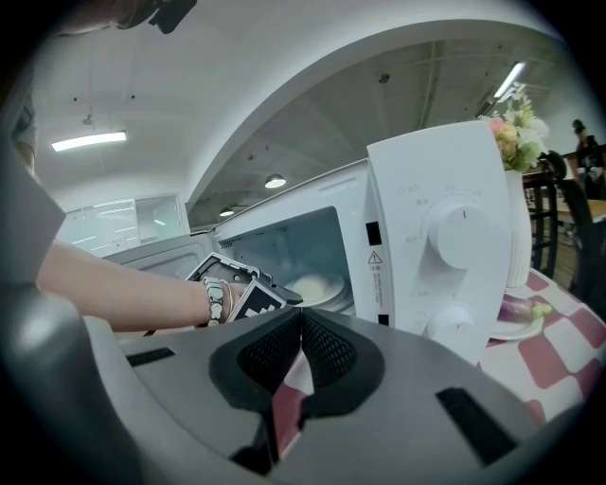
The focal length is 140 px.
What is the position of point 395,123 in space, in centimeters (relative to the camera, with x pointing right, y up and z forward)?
(231.3, 300.9, 266.2)

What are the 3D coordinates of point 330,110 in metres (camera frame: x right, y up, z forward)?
(0.526, 2.667, 2.279)

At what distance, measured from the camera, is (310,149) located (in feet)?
11.58

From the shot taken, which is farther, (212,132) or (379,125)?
(379,125)

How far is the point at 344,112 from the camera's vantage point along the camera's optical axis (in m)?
2.35

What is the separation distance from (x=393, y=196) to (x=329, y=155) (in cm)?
476.8

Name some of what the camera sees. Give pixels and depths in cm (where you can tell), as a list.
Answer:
- plate (317, 287): 29.1 cm
- aubergine (516, 317)

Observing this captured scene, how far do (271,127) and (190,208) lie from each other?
2.63m

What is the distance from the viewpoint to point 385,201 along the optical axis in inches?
3.53

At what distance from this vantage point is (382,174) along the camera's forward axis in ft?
0.28

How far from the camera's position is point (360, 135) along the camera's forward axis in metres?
3.20

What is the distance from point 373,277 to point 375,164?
0.11 m

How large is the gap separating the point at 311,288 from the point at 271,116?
1628 mm

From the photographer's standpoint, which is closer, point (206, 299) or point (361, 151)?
point (206, 299)

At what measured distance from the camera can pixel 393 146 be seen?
0.252ft

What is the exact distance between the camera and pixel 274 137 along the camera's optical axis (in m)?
2.79

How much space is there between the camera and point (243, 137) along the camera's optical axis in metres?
1.35

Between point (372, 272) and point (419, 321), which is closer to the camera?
point (419, 321)
